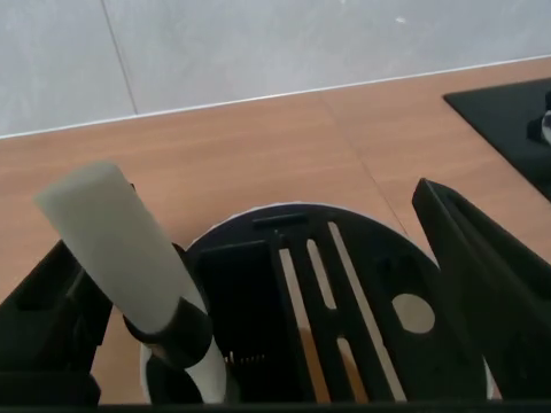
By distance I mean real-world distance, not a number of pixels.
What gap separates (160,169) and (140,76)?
0.574ft

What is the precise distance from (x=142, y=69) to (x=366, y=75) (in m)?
0.371

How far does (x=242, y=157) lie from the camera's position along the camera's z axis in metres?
0.542

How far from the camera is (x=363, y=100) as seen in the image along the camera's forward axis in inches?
23.34

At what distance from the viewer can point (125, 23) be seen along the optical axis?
0.527m

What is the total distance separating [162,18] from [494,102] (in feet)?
1.572

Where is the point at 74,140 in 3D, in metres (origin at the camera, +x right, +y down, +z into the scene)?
(-0.317, -0.104, 0.569)

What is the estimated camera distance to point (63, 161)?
0.532 meters

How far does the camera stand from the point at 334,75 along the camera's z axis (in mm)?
642

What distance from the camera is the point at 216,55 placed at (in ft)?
1.935

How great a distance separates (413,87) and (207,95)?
337 millimetres

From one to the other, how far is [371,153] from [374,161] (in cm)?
1.8

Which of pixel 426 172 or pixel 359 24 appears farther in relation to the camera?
pixel 359 24

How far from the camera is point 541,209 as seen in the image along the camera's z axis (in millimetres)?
409

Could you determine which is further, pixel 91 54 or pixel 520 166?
pixel 91 54

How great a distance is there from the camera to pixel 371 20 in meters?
0.580

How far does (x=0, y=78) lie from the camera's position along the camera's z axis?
1.759ft

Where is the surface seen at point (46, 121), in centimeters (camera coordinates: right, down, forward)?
(-38.2, -14.3, 59.9)

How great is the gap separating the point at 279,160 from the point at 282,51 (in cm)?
20.3

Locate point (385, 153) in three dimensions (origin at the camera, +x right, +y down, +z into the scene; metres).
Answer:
(0.137, -0.067, 0.485)

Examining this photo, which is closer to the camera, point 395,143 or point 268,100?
point 395,143
